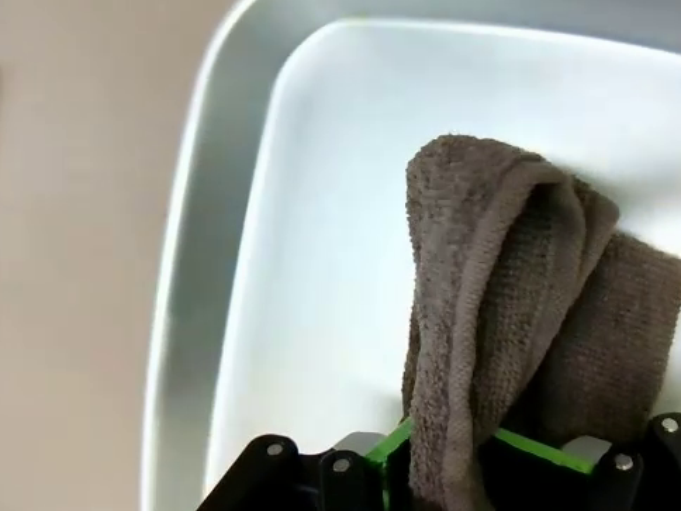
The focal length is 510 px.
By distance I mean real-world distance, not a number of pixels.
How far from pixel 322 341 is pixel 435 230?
0.083 m

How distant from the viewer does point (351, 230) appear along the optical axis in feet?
0.562

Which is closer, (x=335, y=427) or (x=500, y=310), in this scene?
(x=500, y=310)

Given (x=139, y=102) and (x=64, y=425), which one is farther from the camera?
(x=64, y=425)

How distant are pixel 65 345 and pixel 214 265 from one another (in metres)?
0.143

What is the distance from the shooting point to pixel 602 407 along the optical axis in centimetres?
11.9

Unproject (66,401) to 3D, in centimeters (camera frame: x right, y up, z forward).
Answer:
(-16.4, -8.7, 26.9)

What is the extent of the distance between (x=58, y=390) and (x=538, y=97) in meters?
0.297

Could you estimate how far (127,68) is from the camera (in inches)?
9.18

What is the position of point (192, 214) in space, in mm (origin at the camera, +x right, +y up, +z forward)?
(-54, 15, 182)

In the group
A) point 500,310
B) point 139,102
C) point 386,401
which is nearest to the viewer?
point 500,310

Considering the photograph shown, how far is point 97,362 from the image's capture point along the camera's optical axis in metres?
0.249

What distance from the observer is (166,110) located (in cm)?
21.7

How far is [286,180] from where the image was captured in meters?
0.184

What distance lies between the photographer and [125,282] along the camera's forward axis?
0.764 feet

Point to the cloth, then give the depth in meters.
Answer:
[514,307], 0.103 meters

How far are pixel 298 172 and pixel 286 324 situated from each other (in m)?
0.055

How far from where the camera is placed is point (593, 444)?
10.1cm
